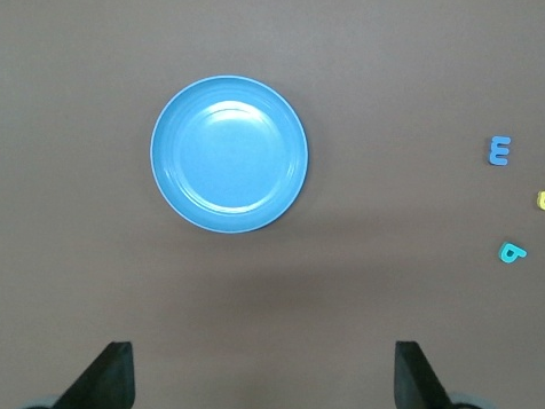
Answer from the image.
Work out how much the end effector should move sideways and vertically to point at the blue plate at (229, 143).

7.2 cm left and 7.8 cm up in the end effector's frame.

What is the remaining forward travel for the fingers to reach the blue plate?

Approx. 41.6 cm.

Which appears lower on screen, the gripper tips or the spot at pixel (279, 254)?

In the photo, the gripper tips appear lower than the spot at pixel (279, 254).

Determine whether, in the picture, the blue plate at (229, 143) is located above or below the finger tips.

In the picture, the blue plate at (229, 143) is above the finger tips.

